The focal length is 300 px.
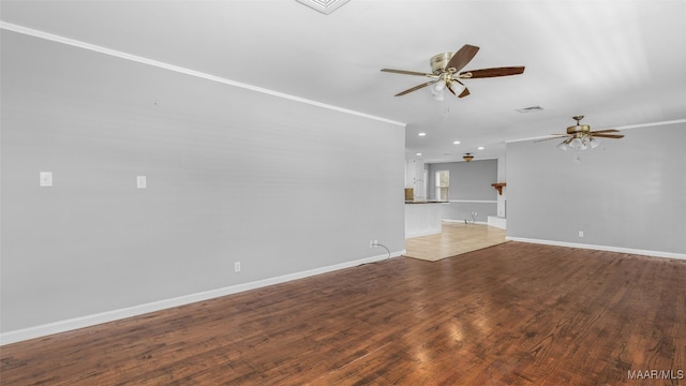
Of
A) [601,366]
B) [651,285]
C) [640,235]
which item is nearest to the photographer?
[601,366]

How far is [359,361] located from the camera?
2.21 meters

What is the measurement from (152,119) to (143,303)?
1871 mm

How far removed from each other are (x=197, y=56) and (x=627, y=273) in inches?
253

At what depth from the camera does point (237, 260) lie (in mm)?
3703

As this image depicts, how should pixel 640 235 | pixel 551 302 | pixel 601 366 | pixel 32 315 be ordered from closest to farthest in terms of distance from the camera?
pixel 601 366 < pixel 32 315 < pixel 551 302 < pixel 640 235

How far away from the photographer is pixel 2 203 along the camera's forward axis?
244cm

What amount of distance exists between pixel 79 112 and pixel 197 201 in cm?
129

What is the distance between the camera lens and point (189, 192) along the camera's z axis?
3350 mm

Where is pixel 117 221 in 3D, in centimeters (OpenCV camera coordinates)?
(-217, 27, 293)

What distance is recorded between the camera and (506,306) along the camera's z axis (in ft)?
10.8

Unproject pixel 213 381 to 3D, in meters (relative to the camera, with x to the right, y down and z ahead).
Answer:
(-0.85, 1.23, 1.99)

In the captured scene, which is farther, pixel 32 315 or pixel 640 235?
pixel 640 235

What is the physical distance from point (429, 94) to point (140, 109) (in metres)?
3.40

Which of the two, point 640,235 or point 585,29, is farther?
point 640,235

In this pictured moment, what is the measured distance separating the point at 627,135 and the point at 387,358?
23.0 feet

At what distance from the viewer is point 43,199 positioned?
8.51 ft

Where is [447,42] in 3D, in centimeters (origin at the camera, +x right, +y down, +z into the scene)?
(90, -130, 263)

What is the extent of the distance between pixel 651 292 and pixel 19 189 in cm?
668

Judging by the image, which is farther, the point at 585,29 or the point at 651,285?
the point at 651,285

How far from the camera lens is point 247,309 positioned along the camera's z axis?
3.21m

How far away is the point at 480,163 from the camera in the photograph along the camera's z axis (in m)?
12.1

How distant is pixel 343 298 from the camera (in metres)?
3.54
